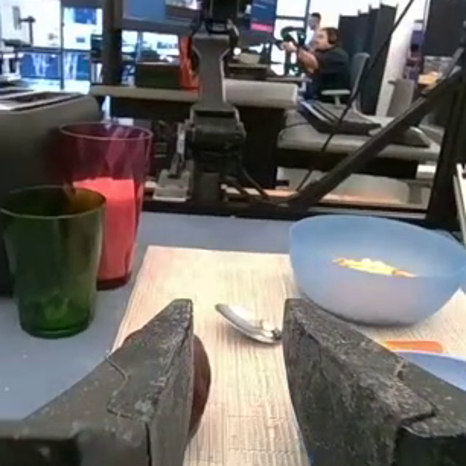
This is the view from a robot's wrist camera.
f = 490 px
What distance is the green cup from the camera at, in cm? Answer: ~40.5 centimetres
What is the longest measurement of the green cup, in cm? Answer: ~13.2 centimetres
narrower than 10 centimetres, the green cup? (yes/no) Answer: yes
